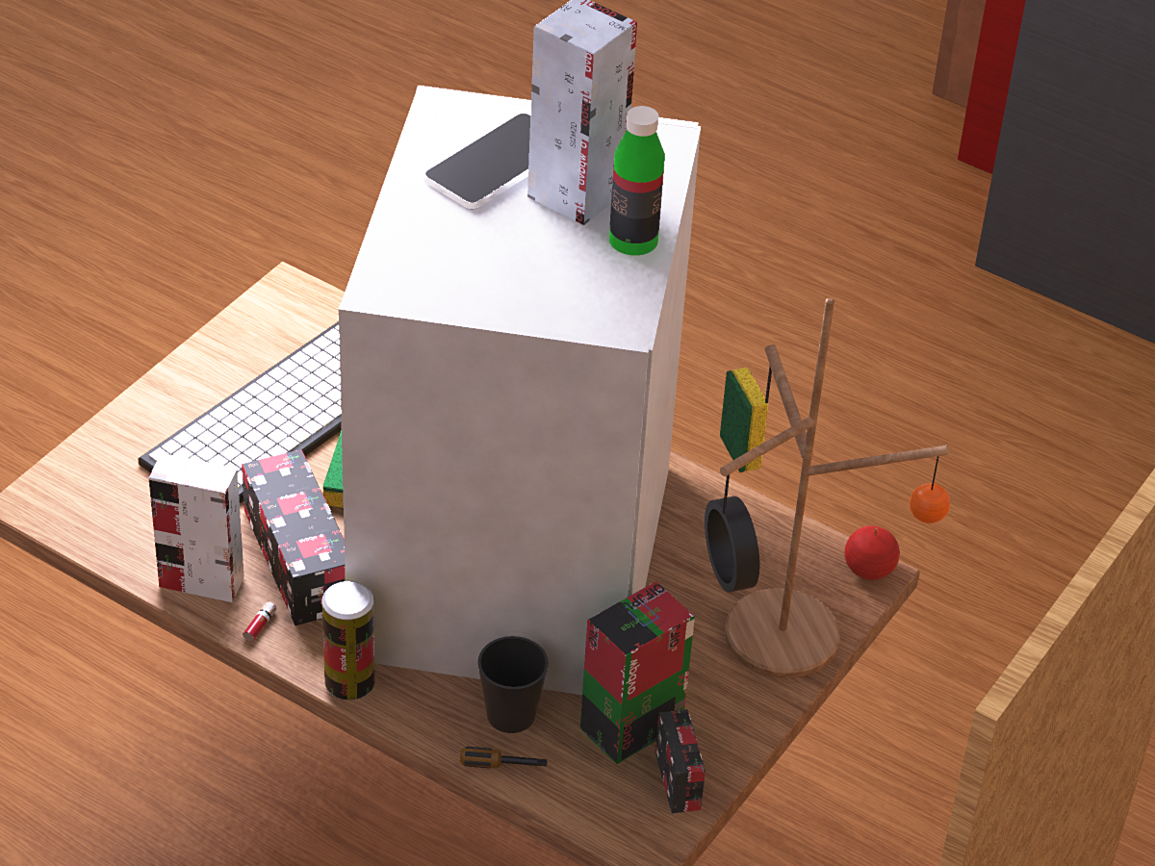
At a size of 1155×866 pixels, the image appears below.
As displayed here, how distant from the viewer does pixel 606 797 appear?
2.68 m

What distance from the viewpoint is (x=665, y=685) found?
268.1 centimetres

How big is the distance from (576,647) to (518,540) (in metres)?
0.16

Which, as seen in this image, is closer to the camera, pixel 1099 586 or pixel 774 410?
pixel 1099 586

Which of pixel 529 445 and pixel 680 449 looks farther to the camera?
pixel 680 449

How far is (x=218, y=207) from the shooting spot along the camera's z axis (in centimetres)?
438.0

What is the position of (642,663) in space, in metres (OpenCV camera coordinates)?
(0.065, 0.231, 2.624)

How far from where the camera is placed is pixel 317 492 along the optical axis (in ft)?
9.43

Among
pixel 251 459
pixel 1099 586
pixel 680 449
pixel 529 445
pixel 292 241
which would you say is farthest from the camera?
pixel 292 241

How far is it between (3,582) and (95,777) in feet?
1.29

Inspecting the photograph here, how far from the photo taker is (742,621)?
2847 millimetres

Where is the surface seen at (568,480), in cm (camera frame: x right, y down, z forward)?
(-0.9, 4.7, 256.6)

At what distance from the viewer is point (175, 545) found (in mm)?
2811

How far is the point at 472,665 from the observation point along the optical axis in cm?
277.5

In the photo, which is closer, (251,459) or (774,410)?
(251,459)

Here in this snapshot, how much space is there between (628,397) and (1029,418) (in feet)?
5.70

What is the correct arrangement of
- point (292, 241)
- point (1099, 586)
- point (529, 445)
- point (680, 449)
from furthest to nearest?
point (292, 241) → point (680, 449) → point (529, 445) → point (1099, 586)

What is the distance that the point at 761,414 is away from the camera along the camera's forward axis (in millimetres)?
2763

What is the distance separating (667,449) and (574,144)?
53.7cm

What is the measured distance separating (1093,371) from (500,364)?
1.92 metres

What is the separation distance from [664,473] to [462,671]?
35.1 centimetres

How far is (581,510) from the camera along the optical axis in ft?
8.50

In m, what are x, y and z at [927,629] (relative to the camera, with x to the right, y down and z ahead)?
(0.502, 0.282, 3.749)
